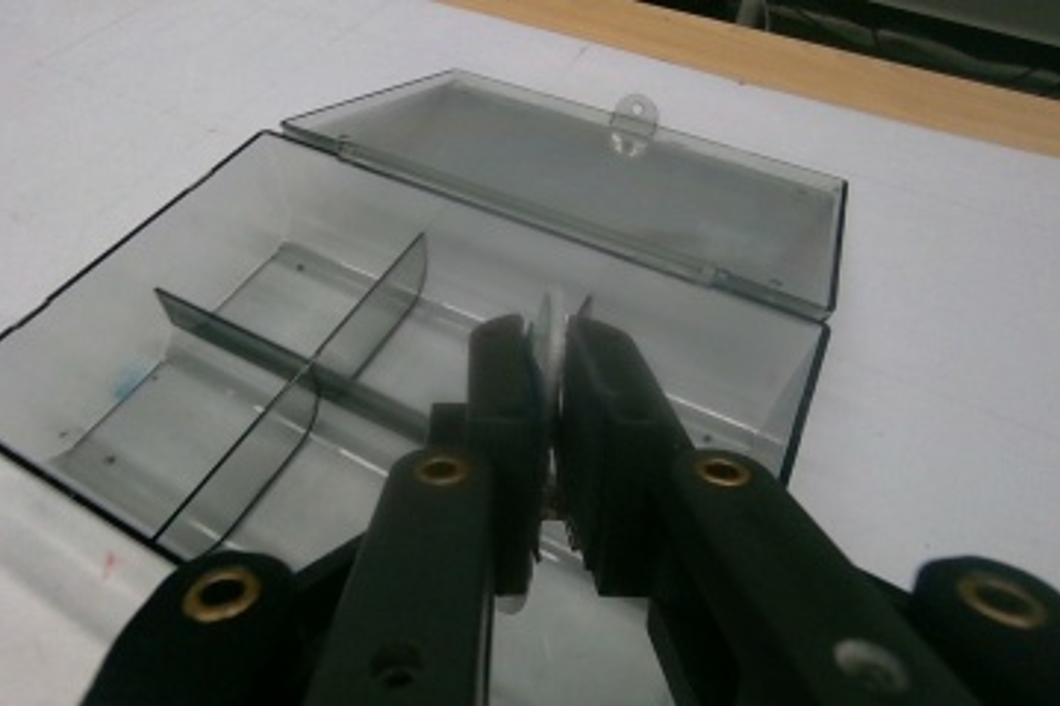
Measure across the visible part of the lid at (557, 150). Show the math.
Real span ≈ 20.5 cm
Opposite edges: (389, 91), (836, 249)
Apparent span = √((836 − 389)² + (249 − 91)²) = 474 px
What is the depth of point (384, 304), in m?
0.200
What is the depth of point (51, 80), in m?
0.314
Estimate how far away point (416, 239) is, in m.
0.204
